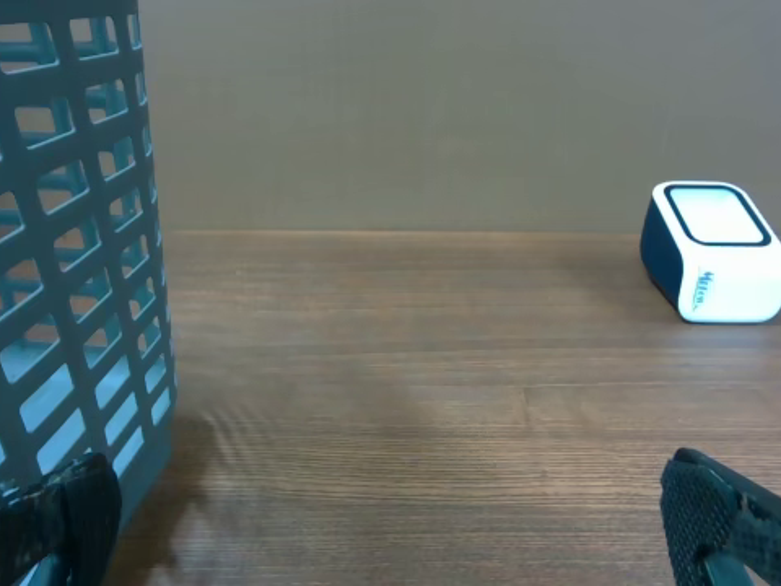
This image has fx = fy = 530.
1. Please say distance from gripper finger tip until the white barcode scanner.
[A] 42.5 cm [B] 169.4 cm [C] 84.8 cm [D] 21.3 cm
A
